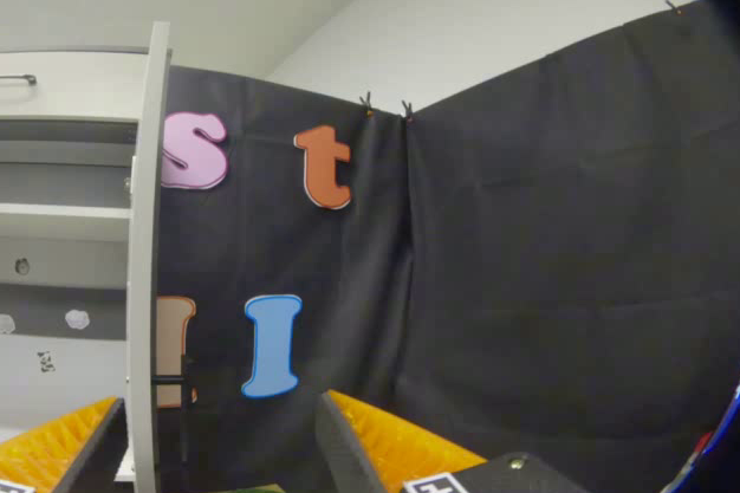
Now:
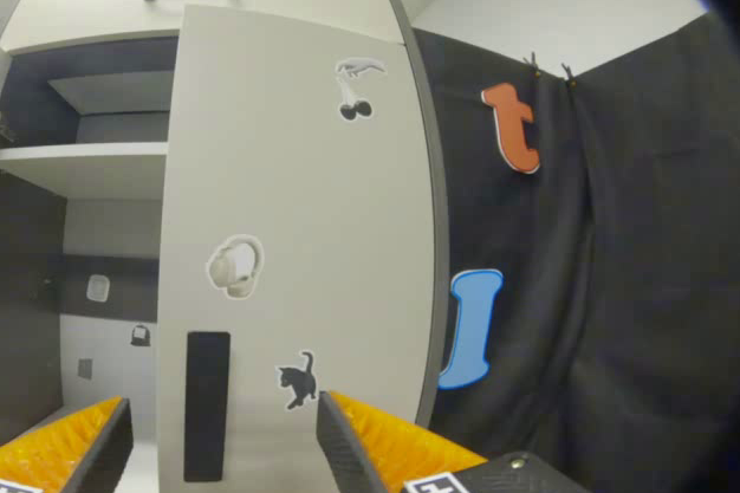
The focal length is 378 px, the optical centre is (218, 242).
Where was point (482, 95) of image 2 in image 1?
[295, 139]
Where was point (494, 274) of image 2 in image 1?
[291, 299]
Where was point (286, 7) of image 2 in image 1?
[68, 93]
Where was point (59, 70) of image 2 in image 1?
out of view
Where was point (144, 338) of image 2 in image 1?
out of view
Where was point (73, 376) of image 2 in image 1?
out of view
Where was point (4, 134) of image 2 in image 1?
out of view
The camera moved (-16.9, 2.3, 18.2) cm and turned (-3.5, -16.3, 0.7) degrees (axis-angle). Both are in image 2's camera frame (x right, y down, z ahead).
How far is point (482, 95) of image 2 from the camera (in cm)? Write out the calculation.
Same point in image 1: (295, 139)
Lens distortion: too large to triangulate
Estimated depth: about 71.9 cm
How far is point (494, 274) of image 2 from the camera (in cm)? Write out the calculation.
Same point in image 1: (291, 299)
Lens distortion: too large to triangulate
Estimated depth: about 70.4 cm
